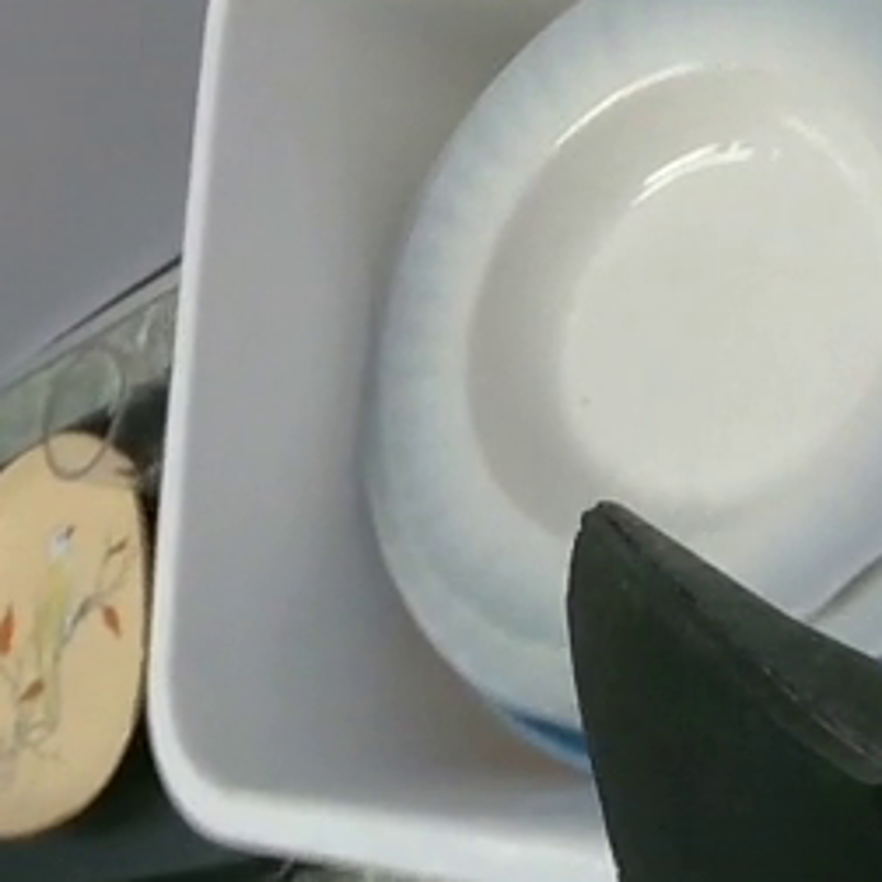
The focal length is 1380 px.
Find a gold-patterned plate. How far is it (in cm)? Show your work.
Location: (47, 614)
Endpoints: (40, 449), (40, 831)
Size in the image = 831 − 449 = 382 px
Real size ≈ 19.3 cm
Distance from the camera = focal length × real size / size in the image = 1380 × 19.3 / 382 = 69.7 cm
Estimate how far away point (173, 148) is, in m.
0.625
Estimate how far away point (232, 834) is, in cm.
32.9
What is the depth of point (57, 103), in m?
0.584
